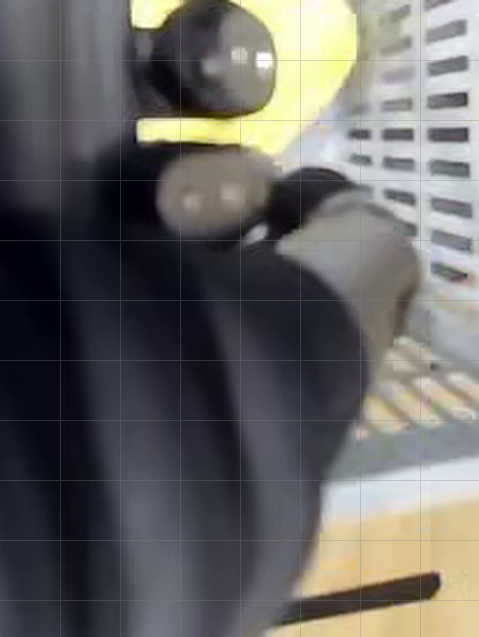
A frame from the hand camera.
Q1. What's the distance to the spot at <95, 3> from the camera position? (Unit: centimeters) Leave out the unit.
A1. 7.6

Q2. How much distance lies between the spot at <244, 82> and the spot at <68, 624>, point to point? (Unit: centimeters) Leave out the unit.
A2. 8.0

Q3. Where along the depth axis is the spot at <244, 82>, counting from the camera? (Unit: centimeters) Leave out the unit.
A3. 10.7

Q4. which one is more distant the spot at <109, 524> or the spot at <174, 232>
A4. spot at <174, 232>

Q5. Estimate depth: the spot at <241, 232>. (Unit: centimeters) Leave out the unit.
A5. 9.8

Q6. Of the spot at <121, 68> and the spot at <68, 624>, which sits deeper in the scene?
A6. spot at <121, 68>

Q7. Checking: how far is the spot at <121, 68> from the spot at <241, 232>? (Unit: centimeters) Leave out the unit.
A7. 2.8

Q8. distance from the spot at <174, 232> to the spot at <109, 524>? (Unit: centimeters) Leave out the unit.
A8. 3.6

